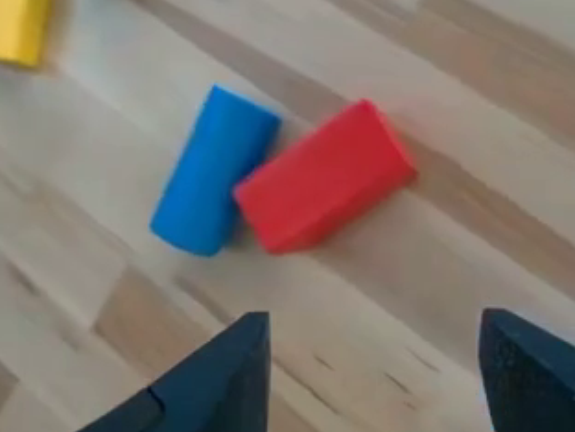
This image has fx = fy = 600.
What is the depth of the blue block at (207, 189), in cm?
23.1
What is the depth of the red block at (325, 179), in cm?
21.8
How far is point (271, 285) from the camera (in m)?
0.25
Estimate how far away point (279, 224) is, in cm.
21.8
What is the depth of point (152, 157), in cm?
26.8
